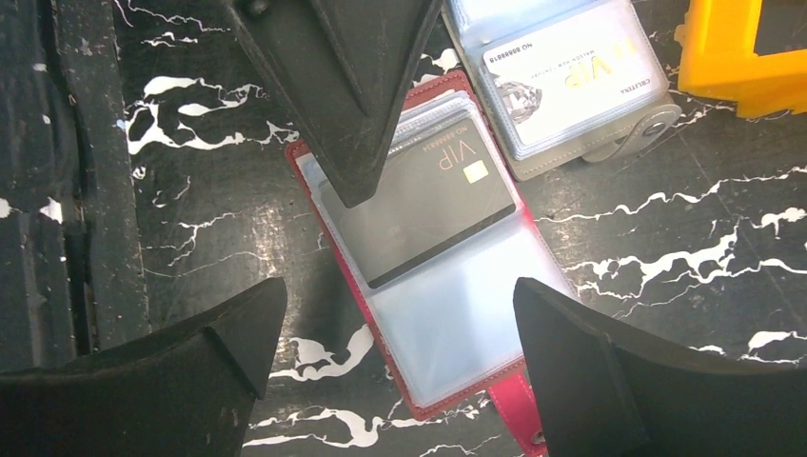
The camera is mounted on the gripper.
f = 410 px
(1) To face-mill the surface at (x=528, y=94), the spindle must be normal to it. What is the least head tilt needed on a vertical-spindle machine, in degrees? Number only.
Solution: 2
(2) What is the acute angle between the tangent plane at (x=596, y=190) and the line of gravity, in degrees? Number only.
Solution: 90
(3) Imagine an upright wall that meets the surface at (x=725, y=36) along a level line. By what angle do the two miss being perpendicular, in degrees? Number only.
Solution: 42
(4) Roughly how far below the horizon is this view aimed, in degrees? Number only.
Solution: 85
